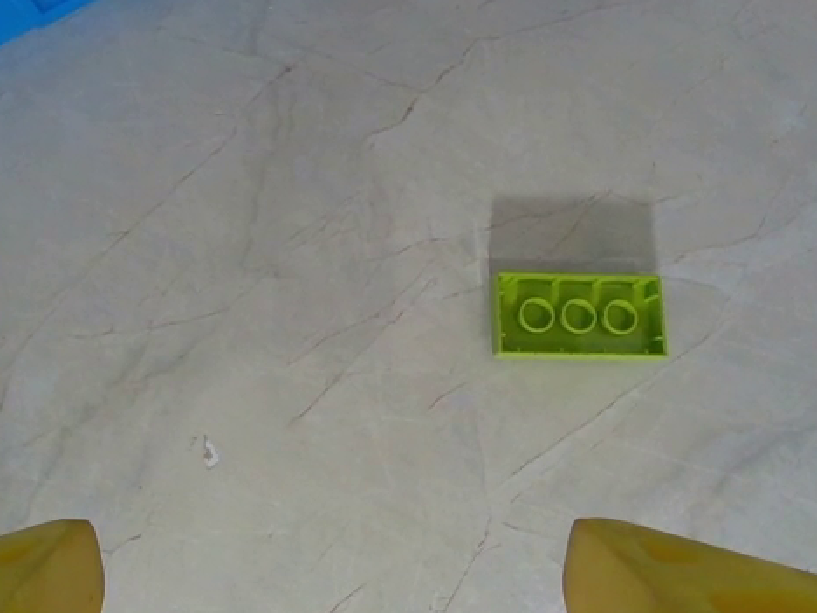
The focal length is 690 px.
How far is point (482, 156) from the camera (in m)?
0.28
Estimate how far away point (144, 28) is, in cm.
29.1
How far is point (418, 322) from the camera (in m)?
0.27
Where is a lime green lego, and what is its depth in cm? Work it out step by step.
Position in the image: (549, 315)
Opposite edges: (493, 315), (662, 315)
Span in the image = 662 - 493 = 169 px
Actual span: about 6.5 cm
Distance from the camera = focal length * actual span / span in the image = 690 * 6.5 / 169 = 26.5 cm
